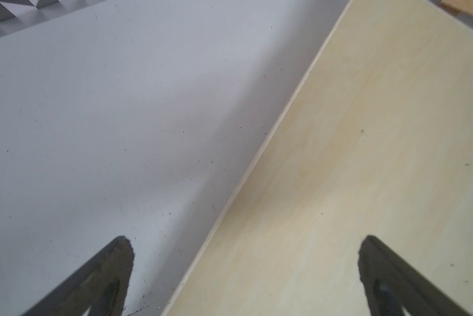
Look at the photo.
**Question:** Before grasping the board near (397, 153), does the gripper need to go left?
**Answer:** no

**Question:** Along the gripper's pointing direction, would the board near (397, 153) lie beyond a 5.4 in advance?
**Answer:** no

